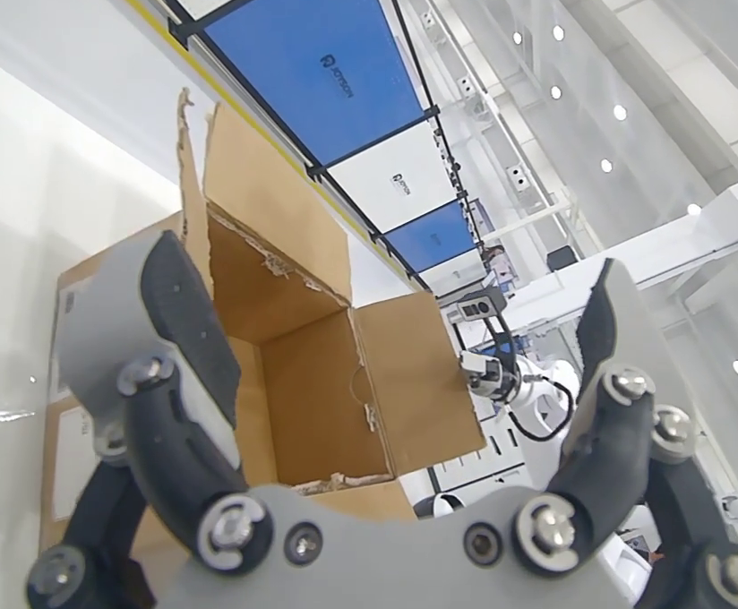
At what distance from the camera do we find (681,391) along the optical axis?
0.272 feet

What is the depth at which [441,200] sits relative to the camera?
13.488 ft

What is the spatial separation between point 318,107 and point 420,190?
1.427 m

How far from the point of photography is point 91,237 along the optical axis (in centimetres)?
44.7

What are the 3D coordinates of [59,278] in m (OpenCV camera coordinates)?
(-0.283, -0.023, 0.398)

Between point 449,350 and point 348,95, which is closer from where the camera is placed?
point 449,350

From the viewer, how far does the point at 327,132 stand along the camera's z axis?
2997 millimetres

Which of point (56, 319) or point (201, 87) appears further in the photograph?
point (201, 87)

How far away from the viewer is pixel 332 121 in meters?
2.913

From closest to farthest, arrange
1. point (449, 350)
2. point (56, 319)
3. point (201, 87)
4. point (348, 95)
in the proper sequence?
point (56, 319) → point (449, 350) → point (201, 87) → point (348, 95)

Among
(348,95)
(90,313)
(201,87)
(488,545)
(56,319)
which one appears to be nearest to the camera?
(488,545)

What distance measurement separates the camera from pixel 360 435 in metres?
0.575

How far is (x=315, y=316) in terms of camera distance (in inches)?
23.99

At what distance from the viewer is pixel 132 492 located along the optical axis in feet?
0.292

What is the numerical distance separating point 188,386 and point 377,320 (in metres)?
0.545

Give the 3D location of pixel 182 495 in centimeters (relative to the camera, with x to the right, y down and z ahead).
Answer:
(-3.0, 3.0, 7.3)

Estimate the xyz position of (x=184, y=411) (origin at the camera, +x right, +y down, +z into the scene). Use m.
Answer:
(-0.033, 0.019, 0.082)

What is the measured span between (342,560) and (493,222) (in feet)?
22.119

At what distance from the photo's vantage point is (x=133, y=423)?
0.255 feet

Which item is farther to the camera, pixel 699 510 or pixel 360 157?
pixel 360 157

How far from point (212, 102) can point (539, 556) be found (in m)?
2.594

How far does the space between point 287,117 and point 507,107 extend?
5.135 metres

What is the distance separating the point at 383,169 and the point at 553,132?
4.336 m
